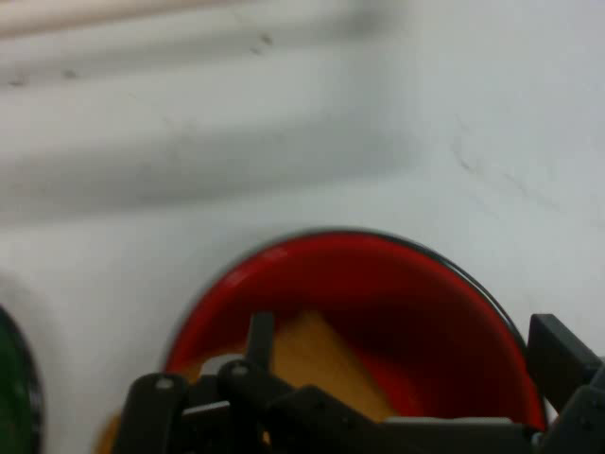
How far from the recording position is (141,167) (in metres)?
0.34

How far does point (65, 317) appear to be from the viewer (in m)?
0.32

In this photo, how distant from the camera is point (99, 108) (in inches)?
13.91

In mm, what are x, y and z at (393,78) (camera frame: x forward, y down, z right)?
(343, -88, 54)

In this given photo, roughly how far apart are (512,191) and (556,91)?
0.07 metres

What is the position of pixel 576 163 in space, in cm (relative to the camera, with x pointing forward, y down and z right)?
(31.8, -3.5, 15.0)

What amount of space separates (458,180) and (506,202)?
28 mm

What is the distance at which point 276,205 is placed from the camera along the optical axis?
1.070 ft

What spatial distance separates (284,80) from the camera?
0.35 meters

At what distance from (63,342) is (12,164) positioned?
0.12 m

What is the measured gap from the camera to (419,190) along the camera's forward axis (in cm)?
32.1

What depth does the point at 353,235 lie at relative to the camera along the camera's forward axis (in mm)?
249

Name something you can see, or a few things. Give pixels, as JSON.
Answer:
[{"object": "slab", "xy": [312, 363]}]

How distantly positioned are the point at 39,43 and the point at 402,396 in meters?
0.31

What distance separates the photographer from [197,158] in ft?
1.11
